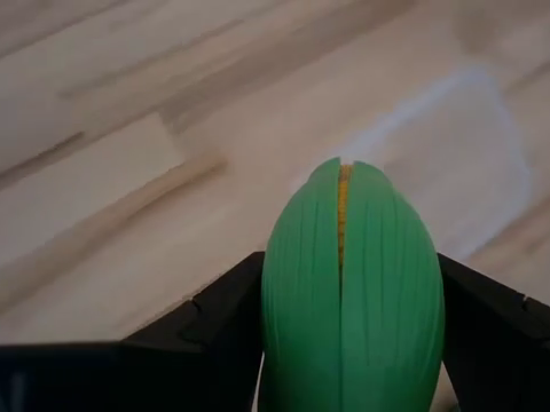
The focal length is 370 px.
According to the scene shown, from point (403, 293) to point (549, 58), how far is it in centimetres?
41.8

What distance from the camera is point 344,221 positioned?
0.085m

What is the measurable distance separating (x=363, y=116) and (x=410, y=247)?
0.856 feet

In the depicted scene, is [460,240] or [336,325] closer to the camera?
[336,325]

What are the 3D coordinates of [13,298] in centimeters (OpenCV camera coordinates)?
(-18.9, 6.7, 28.8)

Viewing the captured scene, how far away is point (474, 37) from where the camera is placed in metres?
0.333

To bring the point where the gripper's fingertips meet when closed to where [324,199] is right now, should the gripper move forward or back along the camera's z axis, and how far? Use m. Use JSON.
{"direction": "back", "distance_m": 0.017}

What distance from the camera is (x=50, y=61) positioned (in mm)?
266

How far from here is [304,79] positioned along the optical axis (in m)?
0.305

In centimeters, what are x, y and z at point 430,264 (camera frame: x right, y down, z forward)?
(3.6, 1.4, 8.3)

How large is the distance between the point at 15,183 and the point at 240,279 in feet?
0.837

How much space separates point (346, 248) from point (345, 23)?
0.917 feet

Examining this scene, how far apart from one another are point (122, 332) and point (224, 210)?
0.419 ft

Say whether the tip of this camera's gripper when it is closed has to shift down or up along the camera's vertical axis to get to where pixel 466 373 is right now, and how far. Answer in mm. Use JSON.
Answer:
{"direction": "down", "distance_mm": 17}

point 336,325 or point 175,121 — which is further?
point 175,121

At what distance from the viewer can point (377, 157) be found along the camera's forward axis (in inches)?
13.06

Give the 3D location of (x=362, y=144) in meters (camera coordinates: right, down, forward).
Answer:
(0.079, -0.055, 0.327)

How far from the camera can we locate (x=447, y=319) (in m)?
0.084

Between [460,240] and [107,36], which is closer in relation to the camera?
[107,36]

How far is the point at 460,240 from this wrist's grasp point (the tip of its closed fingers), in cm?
31.4

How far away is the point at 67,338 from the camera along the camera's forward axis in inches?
11.86

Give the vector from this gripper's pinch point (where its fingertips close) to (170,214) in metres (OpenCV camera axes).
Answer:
(-0.103, -0.013, 0.194)

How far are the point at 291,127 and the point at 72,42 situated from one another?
0.537 ft

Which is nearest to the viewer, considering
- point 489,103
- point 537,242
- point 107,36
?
point 107,36

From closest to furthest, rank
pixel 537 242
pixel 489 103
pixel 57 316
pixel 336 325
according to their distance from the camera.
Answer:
1. pixel 336 325
2. pixel 57 316
3. pixel 489 103
4. pixel 537 242

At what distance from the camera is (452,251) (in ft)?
1.213

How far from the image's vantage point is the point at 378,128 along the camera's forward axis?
32.8 centimetres
